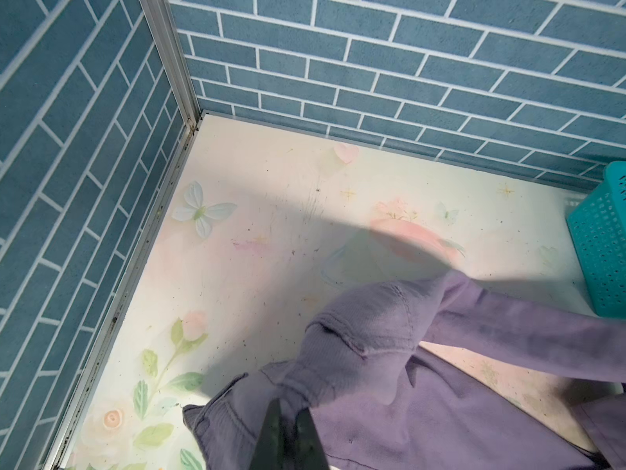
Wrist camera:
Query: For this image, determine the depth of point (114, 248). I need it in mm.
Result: Point (114, 248) sits about 424 millimetres away.
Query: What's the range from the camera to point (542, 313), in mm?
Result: It's roughly 414 millimetres from the lens.
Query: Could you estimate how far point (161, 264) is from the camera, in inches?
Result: Estimated at 16.8 inches.
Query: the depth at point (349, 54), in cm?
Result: Looks like 46.2 centimetres.
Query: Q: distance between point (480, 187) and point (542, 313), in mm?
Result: Close to 270 millimetres.
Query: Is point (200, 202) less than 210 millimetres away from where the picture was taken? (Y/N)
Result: N
